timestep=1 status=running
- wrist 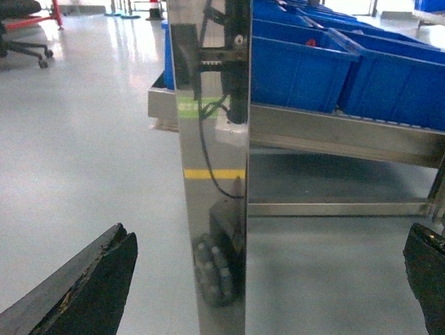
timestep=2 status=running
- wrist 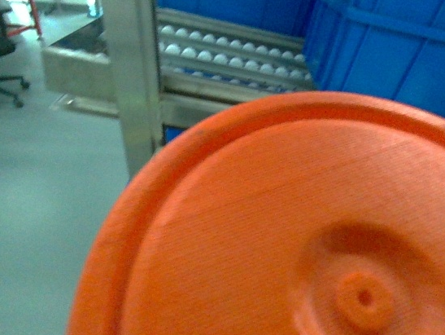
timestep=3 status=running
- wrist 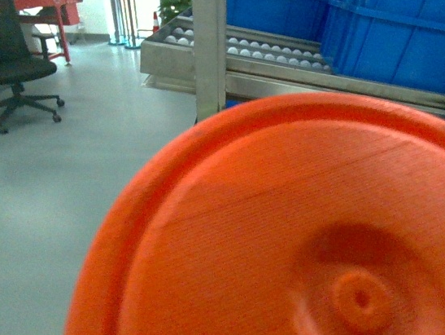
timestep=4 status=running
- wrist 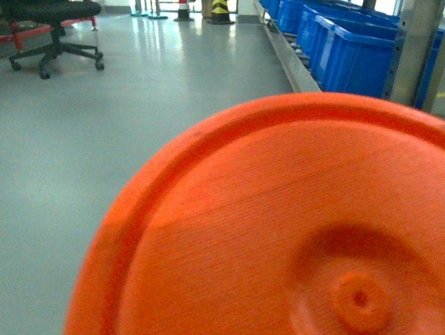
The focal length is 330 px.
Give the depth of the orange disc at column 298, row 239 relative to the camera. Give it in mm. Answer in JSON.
{"answer_mm": 83}
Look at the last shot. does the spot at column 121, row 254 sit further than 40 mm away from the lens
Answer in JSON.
{"answer": true}
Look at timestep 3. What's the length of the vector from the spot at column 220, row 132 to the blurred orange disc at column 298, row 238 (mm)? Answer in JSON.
{"answer_mm": 35}
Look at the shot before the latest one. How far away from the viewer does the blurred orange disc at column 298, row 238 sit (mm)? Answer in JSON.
{"answer_mm": 78}
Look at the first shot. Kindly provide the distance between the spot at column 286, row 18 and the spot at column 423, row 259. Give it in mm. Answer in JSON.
{"answer_mm": 1474}
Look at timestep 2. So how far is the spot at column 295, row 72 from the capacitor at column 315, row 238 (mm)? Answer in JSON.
{"answer_mm": 757}
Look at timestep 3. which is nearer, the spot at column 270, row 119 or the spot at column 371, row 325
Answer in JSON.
{"answer": "spot at column 371, row 325"}
